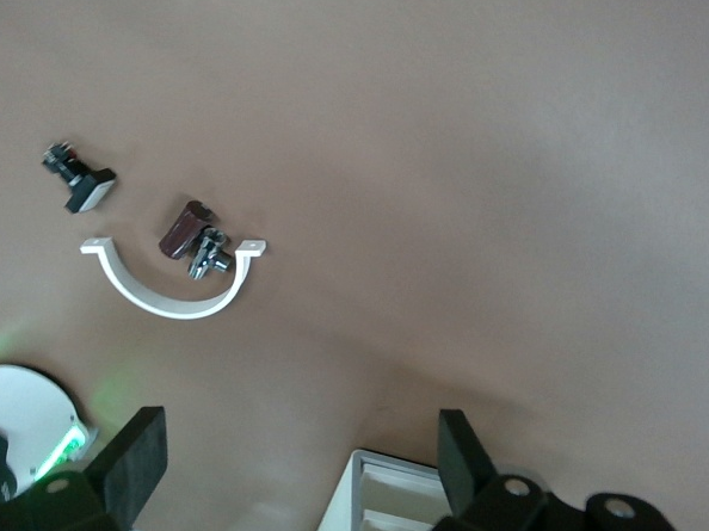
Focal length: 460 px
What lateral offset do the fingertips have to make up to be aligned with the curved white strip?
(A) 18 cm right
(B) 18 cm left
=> B
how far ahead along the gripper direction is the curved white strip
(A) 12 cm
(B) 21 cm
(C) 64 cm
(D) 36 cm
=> D
